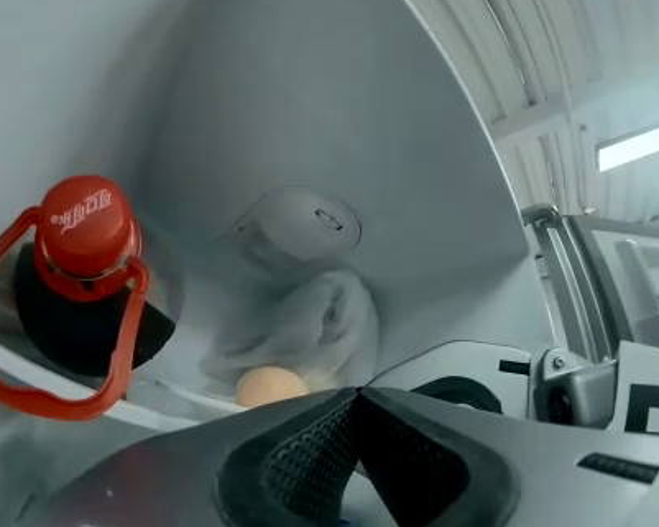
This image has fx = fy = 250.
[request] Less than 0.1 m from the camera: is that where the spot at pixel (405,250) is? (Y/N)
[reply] N.
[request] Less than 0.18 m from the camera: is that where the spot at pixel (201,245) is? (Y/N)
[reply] N.
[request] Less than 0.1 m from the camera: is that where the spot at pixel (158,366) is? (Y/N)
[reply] N.
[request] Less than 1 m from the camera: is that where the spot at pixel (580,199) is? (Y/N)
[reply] N.
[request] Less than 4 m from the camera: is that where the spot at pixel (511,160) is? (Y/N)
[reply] Y.
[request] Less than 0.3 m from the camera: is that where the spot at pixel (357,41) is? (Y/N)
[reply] Y.
